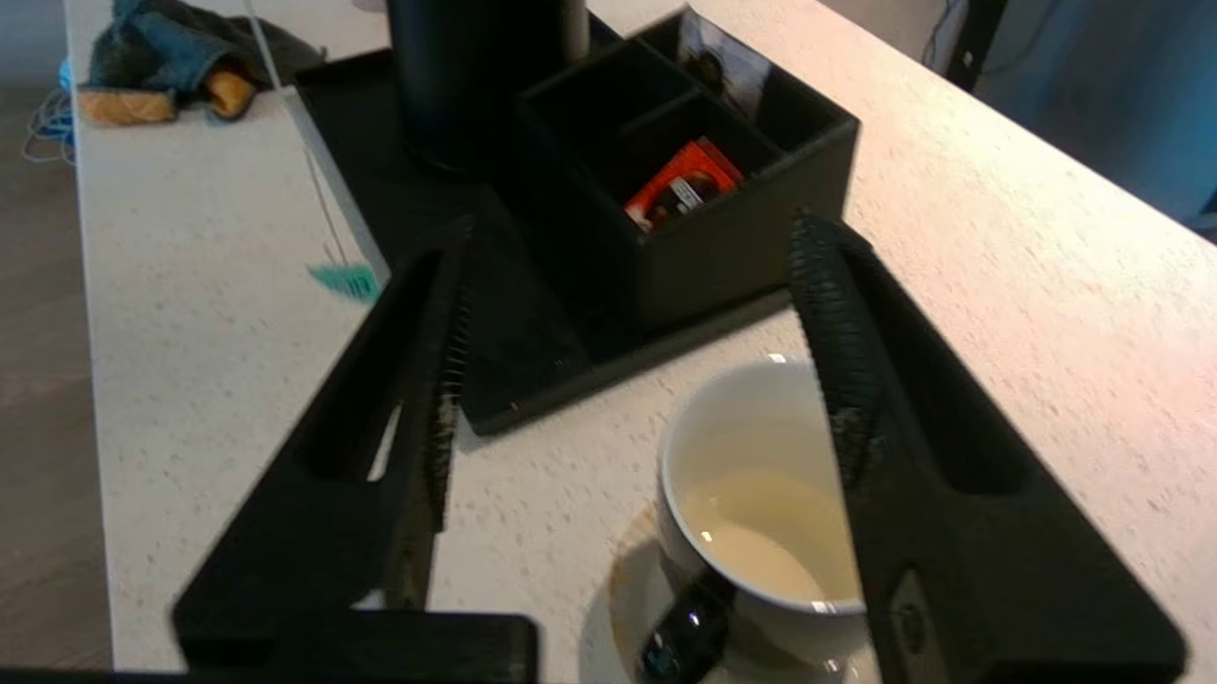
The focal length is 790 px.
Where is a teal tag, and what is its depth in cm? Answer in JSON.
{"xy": [343, 281], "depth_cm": 45.3}
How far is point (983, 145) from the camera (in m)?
0.523
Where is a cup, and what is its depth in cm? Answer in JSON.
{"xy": [766, 511], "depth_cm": 30.8}
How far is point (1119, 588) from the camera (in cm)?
6.6
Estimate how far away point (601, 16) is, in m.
0.679
